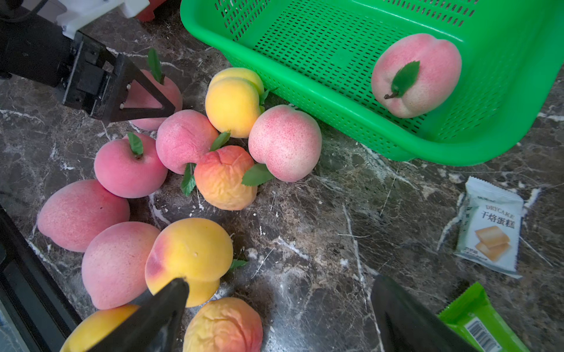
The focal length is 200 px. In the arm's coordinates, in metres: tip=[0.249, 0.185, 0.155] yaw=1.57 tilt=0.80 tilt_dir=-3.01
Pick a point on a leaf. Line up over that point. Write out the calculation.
Leaf: pixel (257, 175)
Where the gripper would land: (298, 263)
Error right in the image ~ -0.041 m
Error up in the image ~ 0.086 m
Image right, in the arm's axes = (cos(yaw), sin(yaw)) = (cos(1.57), sin(1.57)) = (0.001, 1.000)
Image up, in the arm's axes = (-sin(yaw), cos(yaw)) = (-1.000, 0.001)
Move = error right * image right + error up * image up = -0.041 * (0.001, 1.000) + 0.086 * (-1.000, 0.001) = (-0.086, -0.041) m
Target = tip + move = (0.249, 0.185) + (-0.086, -0.041) = (0.163, 0.144) m
Length of the move = sqrt((-0.086)**2 + (-0.041)**2) = 0.095 m
Already lined up (within 0.02 m)? 0.095 >= 0.02, so no
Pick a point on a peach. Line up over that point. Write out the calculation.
Peach: pixel (437, 55)
Where the gripper would land: (298, 263)
Error right in the image ~ 0.141 m
Error up in the image ~ 0.179 m
Image right, in the arm's axes = (cos(yaw), sin(yaw)) = (cos(1.57), sin(1.57)) = (0.001, 1.000)
Image up, in the arm's axes = (-sin(yaw), cos(yaw)) = (-1.000, 0.001)
Move = error right * image right + error up * image up = 0.141 * (0.001, 1.000) + 0.179 * (-1.000, 0.001) = (-0.179, 0.141) m
Target = tip + move = (0.249, 0.185) + (-0.179, 0.141) = (0.070, 0.326) m
Length of the move = sqrt((-0.179)**2 + 0.141**2) = 0.228 m
Already lined up (within 0.02 m)? 0.228 >= 0.02, so no
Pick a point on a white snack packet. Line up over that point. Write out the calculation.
White snack packet: pixel (490, 229)
Where the gripper would land: (298, 263)
Error right in the image ~ 0.196 m
Error up in the image ~ 0.034 m
Image right, in the arm's axes = (cos(yaw), sin(yaw)) = (cos(1.57), sin(1.57)) = (0.001, 1.000)
Image up, in the arm's axes = (-sin(yaw), cos(yaw)) = (-1.000, 0.001)
Move = error right * image right + error up * image up = 0.196 * (0.001, 1.000) + 0.034 * (-1.000, 0.001) = (-0.034, 0.196) m
Target = tip + move = (0.249, 0.185) + (-0.034, 0.196) = (0.215, 0.381) m
Length of the move = sqrt((-0.034)**2 + 0.196**2) = 0.199 m
Already lined up (within 0.02 m)? 0.199 >= 0.02, so no
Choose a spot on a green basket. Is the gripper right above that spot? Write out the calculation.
Green basket: pixel (312, 45)
Where the gripper would land: (298, 263)
Error right in the image ~ 0.028 m
Error up in the image ~ 0.297 m
Image right, in the arm's axes = (cos(yaw), sin(yaw)) = (cos(1.57), sin(1.57)) = (0.001, 1.000)
Image up, in the arm's axes = (-sin(yaw), cos(yaw)) = (-1.000, 0.001)
Move = error right * image right + error up * image up = 0.028 * (0.001, 1.000) + 0.297 * (-1.000, 0.001) = (-0.297, 0.028) m
Target = tip + move = (0.249, 0.185) + (-0.297, 0.028) = (-0.048, 0.213) m
Length of the move = sqrt((-0.297)**2 + 0.028**2) = 0.298 m
Lined up (within 0.02 m)? 0.298 >= 0.02, so no
